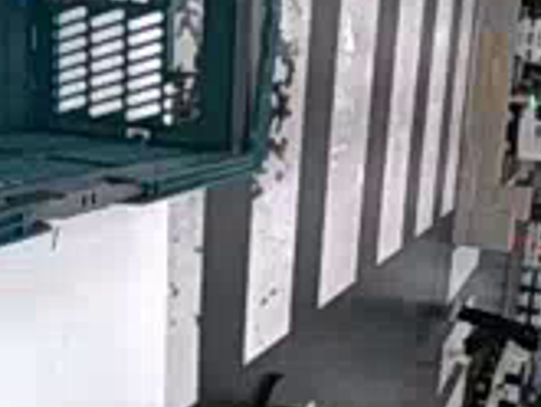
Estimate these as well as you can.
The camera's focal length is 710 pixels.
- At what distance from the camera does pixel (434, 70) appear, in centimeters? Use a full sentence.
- Pixel (434, 70) has a depth from the camera of 489 centimeters.
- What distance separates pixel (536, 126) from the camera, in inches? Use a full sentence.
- The camera sees pixel (536, 126) at a depth of 344 inches.
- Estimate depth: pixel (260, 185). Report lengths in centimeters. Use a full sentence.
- The camera is separated from pixel (260, 185) by 261 centimeters.
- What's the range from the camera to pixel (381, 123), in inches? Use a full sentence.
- Pixel (381, 123) is at a depth of 153 inches.
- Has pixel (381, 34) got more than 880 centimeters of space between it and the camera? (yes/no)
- no
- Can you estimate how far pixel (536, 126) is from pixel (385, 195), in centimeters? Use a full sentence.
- In the real scene, pixel (385, 195) and pixel (536, 126) are separated by 543 centimeters, point to point.
